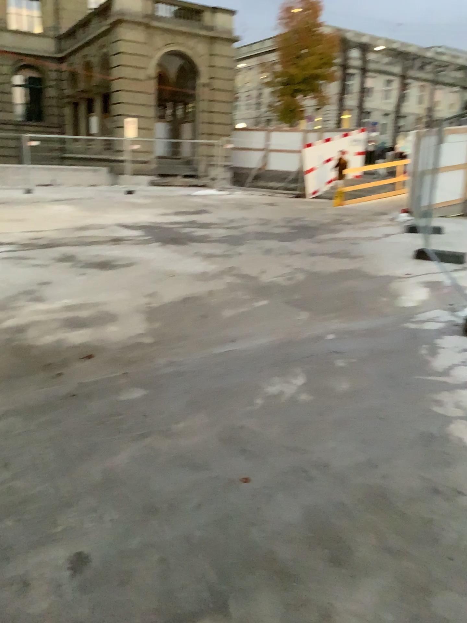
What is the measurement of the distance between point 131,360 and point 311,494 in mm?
1957

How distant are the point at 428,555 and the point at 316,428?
1.01m

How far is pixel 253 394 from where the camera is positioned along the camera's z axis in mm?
3365

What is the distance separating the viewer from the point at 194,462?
2.60m

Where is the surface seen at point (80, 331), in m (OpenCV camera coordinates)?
(-1.33, 0.23, 4.50)

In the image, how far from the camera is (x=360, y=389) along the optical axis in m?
3.45

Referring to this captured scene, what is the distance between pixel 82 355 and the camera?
13.0 ft

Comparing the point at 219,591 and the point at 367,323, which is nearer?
the point at 219,591

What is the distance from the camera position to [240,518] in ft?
7.19

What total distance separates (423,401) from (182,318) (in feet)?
7.77

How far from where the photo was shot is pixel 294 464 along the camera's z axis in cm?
258

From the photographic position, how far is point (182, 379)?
3568mm

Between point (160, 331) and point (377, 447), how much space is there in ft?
7.69

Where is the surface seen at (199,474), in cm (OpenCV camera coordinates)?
(-16, 82, 249)

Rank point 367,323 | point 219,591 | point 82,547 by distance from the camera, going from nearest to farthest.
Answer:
point 219,591
point 82,547
point 367,323

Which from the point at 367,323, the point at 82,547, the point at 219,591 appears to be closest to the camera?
the point at 219,591

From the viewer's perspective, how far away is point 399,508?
2260 mm

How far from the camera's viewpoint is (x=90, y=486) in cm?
239

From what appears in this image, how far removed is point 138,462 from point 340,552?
42.4 inches

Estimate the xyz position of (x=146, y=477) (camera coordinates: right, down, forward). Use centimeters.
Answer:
(-41, 82, 247)

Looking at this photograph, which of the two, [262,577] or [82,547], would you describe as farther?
[82,547]

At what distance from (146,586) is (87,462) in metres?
0.88
